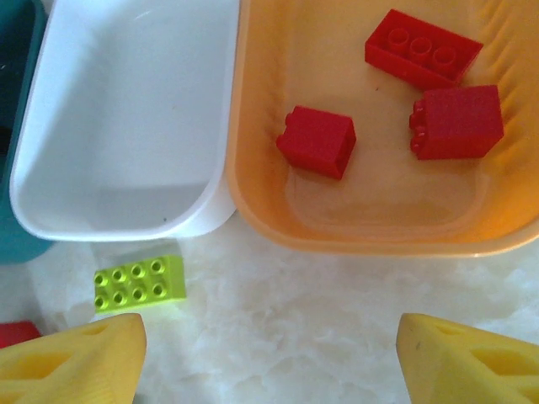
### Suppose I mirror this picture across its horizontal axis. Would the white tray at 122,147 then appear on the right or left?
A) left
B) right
A

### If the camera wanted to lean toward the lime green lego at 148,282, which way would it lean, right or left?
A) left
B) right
A

